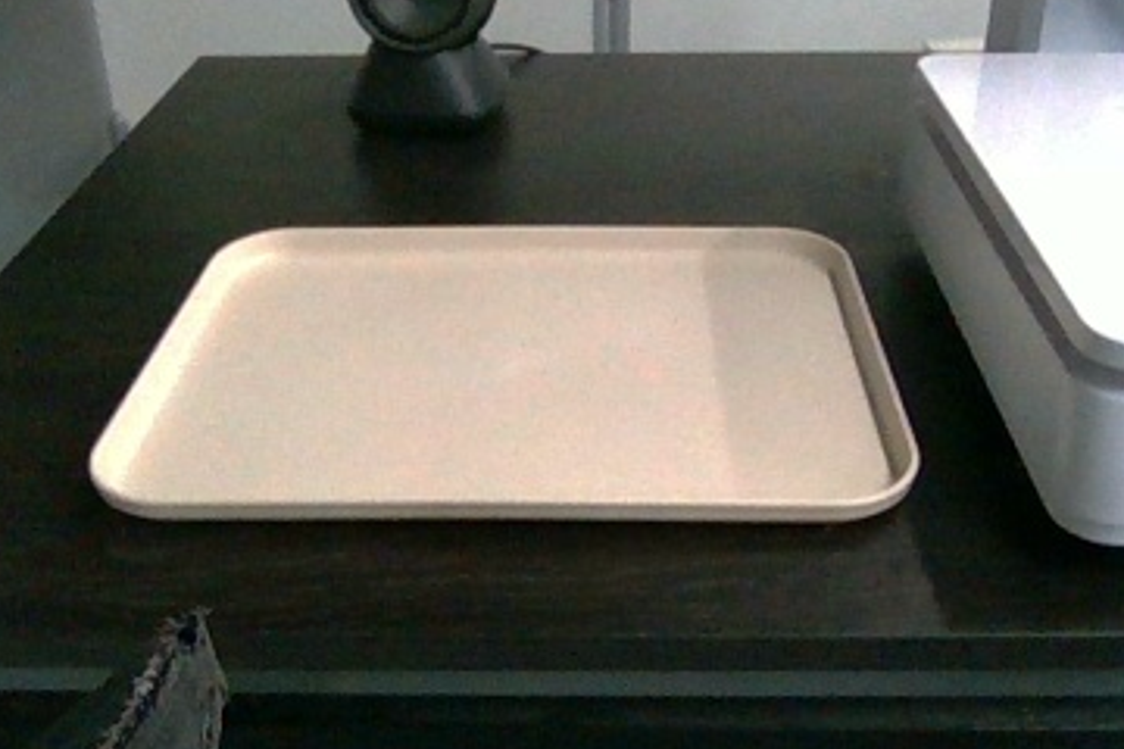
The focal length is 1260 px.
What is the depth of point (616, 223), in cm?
65.1
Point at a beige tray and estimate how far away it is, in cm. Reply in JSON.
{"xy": [338, 372], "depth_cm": 52.7}
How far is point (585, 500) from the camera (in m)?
0.435
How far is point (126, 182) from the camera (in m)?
0.704
